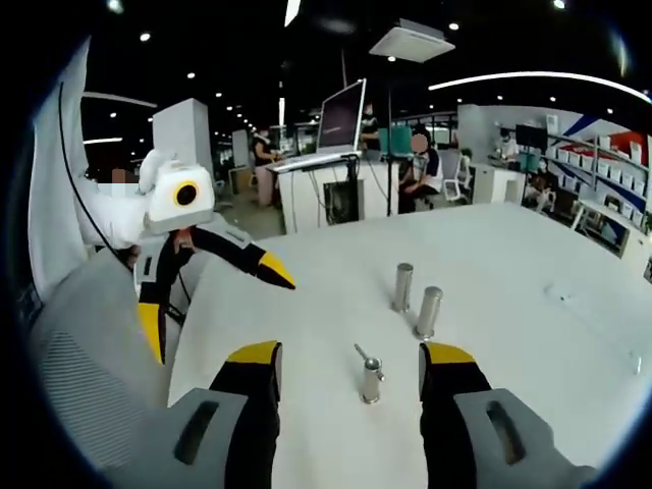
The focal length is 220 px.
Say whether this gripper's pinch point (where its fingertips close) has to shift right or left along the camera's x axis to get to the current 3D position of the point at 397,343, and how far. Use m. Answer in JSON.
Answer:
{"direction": "right", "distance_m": 0.062}

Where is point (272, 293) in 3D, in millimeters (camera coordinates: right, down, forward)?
(-103, 69, 320)

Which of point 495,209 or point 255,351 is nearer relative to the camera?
point 255,351

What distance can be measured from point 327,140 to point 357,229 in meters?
0.445

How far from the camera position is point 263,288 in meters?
0.332

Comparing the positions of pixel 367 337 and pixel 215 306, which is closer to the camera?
pixel 367 337

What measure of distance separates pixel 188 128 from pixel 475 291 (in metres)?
4.682

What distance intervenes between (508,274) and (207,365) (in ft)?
1.611

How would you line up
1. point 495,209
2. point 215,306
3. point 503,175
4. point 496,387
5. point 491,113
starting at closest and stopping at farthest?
1. point 496,387
2. point 215,306
3. point 495,209
4. point 503,175
5. point 491,113

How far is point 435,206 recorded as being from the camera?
229.9cm

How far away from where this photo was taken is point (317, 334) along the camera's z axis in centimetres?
24.4

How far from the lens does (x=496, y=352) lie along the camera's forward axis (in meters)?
0.181

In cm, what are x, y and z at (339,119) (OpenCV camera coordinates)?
(0.2, -45.3, 66.3)

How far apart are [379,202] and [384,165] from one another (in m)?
0.371

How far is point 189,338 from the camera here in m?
0.228

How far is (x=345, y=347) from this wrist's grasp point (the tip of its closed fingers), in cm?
11.0

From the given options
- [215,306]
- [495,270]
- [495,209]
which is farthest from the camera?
[495,209]

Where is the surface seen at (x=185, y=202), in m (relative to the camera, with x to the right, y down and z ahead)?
(-0.147, -0.045, 0.167)

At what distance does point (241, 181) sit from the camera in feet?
14.331

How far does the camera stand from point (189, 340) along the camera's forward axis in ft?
0.737

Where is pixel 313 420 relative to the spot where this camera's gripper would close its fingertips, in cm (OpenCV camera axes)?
(-2.7, 9.0, 2.2)

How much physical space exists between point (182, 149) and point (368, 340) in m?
4.574

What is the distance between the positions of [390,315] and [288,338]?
0.430 feet

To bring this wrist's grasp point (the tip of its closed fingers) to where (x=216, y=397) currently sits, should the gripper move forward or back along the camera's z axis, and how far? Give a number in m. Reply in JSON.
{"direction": "back", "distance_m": 0.071}

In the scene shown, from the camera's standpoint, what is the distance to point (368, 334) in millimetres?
240

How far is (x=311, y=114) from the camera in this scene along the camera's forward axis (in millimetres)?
4351

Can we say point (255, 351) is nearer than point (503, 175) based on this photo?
Yes
